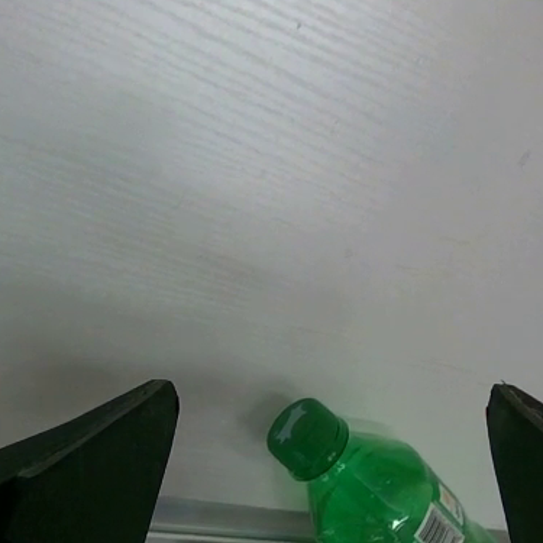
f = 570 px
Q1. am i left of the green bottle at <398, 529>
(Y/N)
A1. Y

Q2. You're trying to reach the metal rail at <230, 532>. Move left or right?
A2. left

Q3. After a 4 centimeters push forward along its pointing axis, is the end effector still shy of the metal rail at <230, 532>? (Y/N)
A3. N

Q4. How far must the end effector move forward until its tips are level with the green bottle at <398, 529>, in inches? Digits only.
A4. 0.2

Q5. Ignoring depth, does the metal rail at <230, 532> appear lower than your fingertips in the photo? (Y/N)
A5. Y

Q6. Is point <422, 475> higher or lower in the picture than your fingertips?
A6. lower

